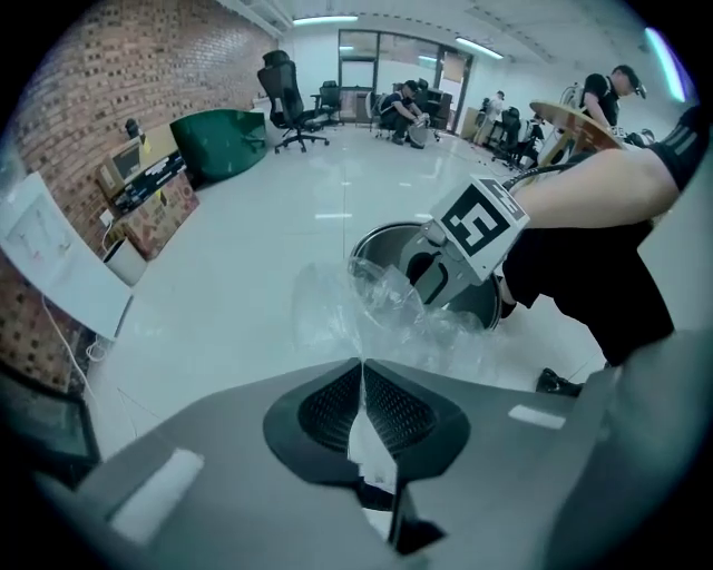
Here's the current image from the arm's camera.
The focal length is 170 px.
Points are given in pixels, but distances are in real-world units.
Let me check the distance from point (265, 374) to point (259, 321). 0.173 meters
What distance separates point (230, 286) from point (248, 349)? 0.279 meters
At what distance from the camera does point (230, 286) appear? 0.563 meters
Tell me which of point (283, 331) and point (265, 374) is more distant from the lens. point (283, 331)
